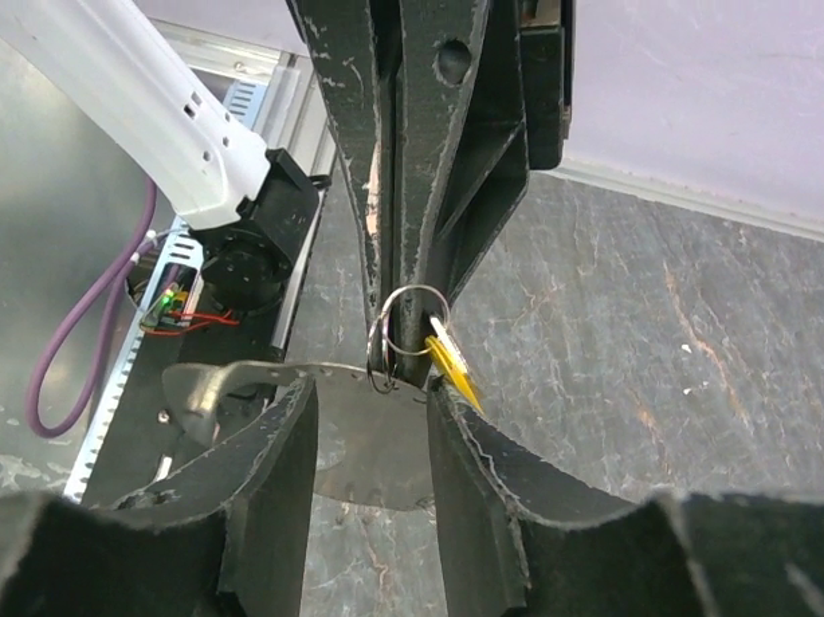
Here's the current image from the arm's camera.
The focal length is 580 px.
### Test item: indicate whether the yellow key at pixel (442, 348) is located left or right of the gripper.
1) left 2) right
2

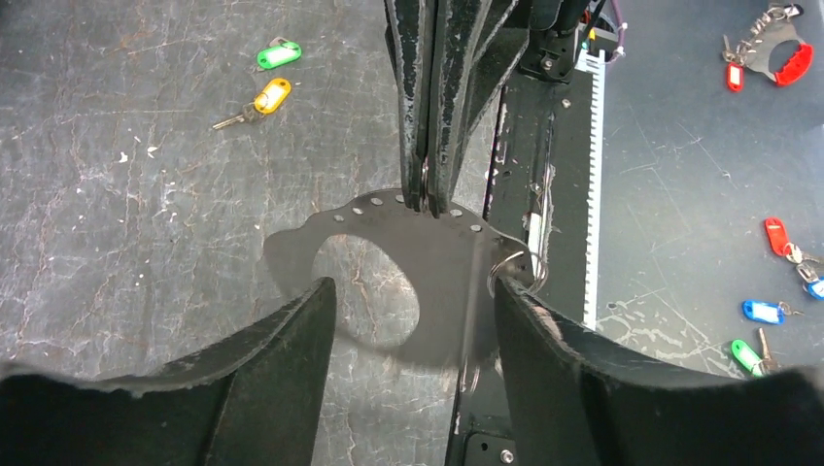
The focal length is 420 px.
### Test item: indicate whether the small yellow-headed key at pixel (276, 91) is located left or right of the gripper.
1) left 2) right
1

